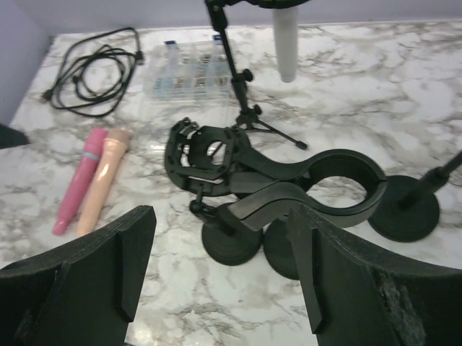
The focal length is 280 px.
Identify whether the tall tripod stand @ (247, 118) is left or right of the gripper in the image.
Right.
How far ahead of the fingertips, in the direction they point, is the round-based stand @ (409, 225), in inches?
Around 5.3 in.
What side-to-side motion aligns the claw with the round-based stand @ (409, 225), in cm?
27.8 cm right.
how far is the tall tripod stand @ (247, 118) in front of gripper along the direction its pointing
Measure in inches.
Around 12.7 in.
